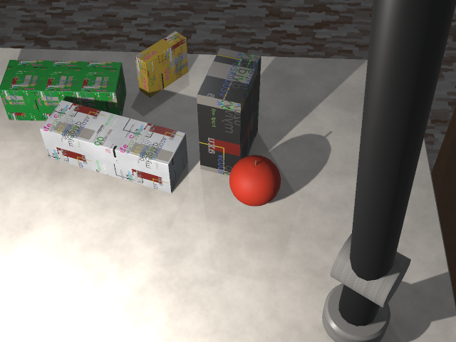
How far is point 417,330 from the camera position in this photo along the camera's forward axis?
0.862 m

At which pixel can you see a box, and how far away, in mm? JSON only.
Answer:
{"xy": [162, 63], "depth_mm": 1110}

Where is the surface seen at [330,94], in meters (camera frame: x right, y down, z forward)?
(0.175, -0.131, 1.143)

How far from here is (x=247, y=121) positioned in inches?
38.57

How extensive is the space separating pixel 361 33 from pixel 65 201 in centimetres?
167.8

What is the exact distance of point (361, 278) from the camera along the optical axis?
74.2 centimetres

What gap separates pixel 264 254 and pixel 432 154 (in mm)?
1249

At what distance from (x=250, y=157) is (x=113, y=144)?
0.662ft

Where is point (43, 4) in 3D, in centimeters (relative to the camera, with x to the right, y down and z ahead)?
(-69.6, -62.9, 252.0)

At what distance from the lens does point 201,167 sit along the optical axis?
1.032 metres

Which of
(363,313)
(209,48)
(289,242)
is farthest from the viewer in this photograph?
(209,48)

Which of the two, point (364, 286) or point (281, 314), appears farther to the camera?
point (281, 314)

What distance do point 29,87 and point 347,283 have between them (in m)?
0.597

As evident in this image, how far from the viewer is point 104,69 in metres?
1.082

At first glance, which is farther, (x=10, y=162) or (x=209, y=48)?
(x=209, y=48)

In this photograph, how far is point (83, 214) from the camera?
98.1 cm

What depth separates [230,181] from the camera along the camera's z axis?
967 millimetres

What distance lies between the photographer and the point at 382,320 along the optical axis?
2.733 feet
